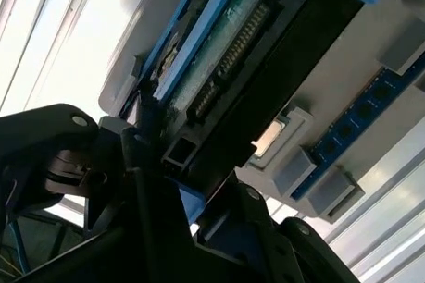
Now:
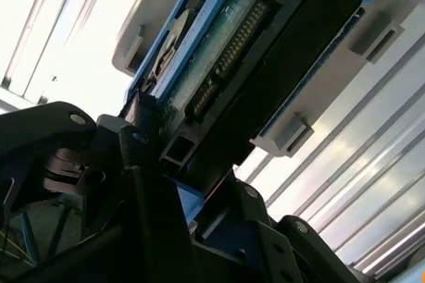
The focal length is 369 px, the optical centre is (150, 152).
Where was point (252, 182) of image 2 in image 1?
hidden
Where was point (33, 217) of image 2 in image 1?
[27, 237]
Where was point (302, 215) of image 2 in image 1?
hidden
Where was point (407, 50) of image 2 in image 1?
out of view
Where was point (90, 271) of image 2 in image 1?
on the gripper
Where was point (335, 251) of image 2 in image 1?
out of view
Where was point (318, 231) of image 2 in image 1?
out of view
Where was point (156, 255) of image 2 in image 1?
on the gripper
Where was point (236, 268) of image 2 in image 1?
on the gripper
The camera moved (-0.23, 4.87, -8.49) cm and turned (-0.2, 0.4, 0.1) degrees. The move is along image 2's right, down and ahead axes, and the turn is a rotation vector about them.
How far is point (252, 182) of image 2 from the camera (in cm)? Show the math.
In image 1: hidden, so can't triangulate
Depth ≈ 42.1 cm
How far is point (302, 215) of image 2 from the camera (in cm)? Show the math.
In image 1: hidden, so can't triangulate
Depth ≈ 44.0 cm
